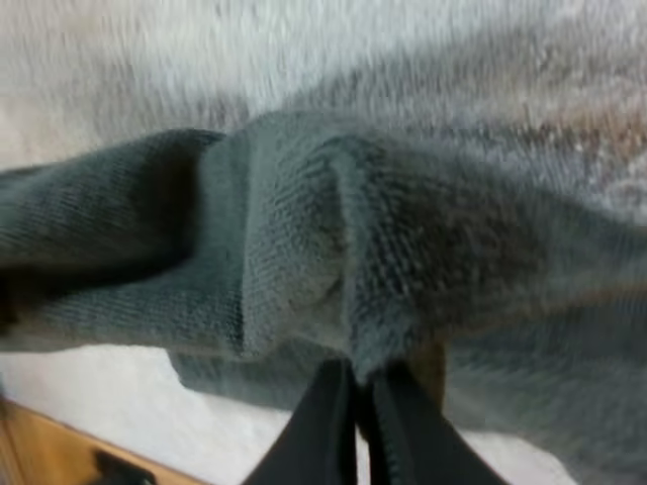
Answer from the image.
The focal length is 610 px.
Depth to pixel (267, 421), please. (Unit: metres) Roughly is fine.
0.35 metres or so.
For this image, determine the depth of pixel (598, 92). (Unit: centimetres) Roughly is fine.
Roughly 20 centimetres.
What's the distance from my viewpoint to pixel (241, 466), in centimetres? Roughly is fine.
38 centimetres.
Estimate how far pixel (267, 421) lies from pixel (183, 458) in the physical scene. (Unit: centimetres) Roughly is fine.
Roughly 10 centimetres in a straight line.
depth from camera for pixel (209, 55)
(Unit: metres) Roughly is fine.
Close to 0.29 metres.
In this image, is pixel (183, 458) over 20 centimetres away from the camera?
Yes
